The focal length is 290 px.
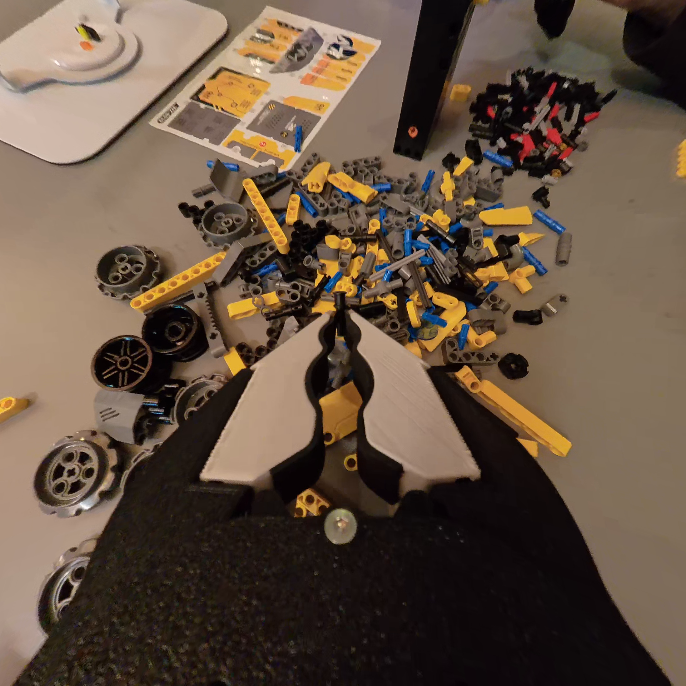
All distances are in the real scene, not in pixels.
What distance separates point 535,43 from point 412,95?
21.2cm

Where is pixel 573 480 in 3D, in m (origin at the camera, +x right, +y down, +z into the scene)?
(0.125, 0.074, 0.155)

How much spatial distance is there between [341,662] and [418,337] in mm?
145

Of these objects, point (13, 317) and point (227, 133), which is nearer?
point (13, 317)

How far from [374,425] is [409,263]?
130 millimetres

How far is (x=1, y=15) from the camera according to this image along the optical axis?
284 millimetres

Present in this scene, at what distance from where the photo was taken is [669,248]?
20.6cm

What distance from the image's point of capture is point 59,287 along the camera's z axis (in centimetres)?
19.0

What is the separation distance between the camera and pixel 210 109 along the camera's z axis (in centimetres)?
24.7

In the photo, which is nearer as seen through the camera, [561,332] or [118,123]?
[561,332]

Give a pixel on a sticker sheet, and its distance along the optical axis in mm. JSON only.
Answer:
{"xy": [271, 93], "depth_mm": 256}

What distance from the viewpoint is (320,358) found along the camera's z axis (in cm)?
10.1

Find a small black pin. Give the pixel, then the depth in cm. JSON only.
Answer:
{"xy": [339, 301], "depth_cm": 14.2}

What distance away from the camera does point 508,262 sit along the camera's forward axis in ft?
0.634

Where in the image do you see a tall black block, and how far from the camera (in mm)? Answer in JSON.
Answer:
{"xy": [430, 74], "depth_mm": 179}

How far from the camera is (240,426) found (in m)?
0.075

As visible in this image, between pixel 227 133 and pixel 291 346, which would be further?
pixel 227 133

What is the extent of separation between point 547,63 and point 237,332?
1.246ft

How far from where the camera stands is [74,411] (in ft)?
0.538

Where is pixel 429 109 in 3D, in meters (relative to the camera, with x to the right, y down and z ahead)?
(0.059, -0.160, 0.197)
